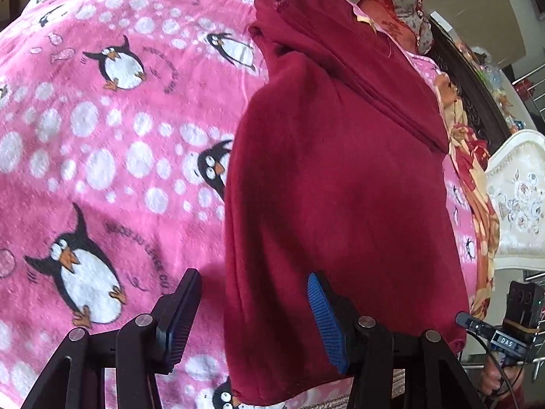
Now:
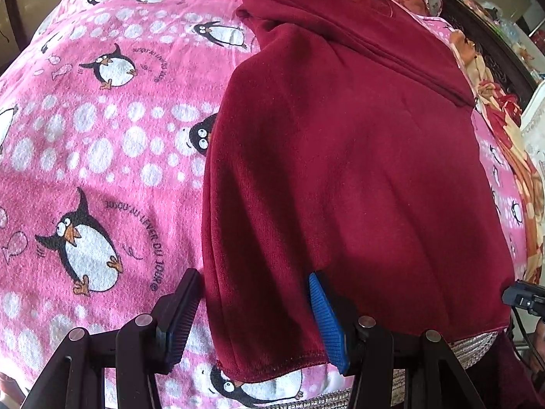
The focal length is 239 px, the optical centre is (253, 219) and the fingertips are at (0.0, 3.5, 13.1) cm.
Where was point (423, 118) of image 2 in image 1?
[402, 163]
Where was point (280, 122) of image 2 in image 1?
[287, 161]
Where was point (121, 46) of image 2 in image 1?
[130, 40]
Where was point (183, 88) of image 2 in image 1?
[193, 106]
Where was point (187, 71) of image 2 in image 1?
[197, 87]
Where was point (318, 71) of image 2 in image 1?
[320, 108]
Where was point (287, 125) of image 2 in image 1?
[293, 164]
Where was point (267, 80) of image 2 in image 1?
[278, 114]
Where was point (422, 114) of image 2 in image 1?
[402, 159]
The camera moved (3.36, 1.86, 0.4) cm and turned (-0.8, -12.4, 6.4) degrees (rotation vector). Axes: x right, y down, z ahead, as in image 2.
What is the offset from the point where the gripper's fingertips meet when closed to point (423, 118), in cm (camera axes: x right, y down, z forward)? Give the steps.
Same point in image 1: (402, 163)
Lens distortion: too large to triangulate
Estimated depth: about 18.5 cm
Right of the camera: about 17.6 cm
Down from the camera: about -10.4 cm
From the fingertips = (right, down, depth) - fingertips = (17.6, -10.4, 18.5) - (0.0, 3.5, 13.1) = (17.6, -13.9, 5.4) cm
Between the fingers? no
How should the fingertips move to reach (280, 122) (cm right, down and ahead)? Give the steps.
Same point in image 1: (287, 161)
Lens distortion: small
With the camera's turn undone = (287, 161) rotated by (0.8, 12.4, -6.4) degrees = (335, 148)
Disparity in x = 335 - 280 = 55 px
Pixels from centre = 335 - 253 = 82 px
Depth = (focal length * move right - pixels from centre * move ahead) / disparity = (239 * 3.36 - 82 * 0.4) / 55 = (803.04 - 32.8) / 55 = 770.24 / 55 = 14.0 cm
Right of the camera: about 1.7 cm
Down from the camera: about -6.0 cm
From the fingertips = (right, down, depth) - fingertips = (1.7, -6.0, 14.0) - (0.0, 3.5, 13.1) = (1.7, -9.5, 0.9) cm
Between the fingers? no
